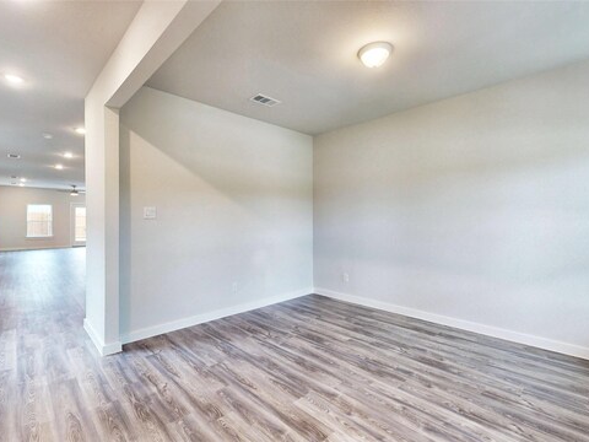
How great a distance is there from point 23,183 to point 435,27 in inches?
506

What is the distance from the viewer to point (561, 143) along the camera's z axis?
112 inches

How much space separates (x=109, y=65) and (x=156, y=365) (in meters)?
2.50

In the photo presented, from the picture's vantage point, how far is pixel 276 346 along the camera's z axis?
9.33 ft

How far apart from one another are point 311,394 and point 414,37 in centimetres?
268

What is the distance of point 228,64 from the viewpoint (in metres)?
2.58

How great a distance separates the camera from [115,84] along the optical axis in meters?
2.27

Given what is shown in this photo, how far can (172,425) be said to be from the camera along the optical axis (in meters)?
1.74

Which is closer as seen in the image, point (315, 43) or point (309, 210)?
point (315, 43)

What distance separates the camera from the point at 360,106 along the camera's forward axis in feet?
11.9

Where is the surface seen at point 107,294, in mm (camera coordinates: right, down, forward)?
(-1675, 651, 2590)

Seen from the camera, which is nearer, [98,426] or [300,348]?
[98,426]

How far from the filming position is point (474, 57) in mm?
2589

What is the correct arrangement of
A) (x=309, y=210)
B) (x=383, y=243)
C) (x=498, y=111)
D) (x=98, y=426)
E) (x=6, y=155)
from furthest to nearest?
(x=6, y=155), (x=309, y=210), (x=383, y=243), (x=498, y=111), (x=98, y=426)

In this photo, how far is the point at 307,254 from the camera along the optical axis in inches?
187

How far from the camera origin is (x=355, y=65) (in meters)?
2.66

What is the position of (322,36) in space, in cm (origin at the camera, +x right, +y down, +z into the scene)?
(19, -136, 223)

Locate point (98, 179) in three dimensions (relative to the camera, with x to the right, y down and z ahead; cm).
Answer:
(-184, -39, 272)

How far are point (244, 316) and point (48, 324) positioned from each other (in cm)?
221

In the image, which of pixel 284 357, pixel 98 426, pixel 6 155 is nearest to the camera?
pixel 98 426

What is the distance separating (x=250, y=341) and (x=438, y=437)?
1736 millimetres

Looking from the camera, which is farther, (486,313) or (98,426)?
(486,313)

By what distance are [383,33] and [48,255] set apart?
11071mm
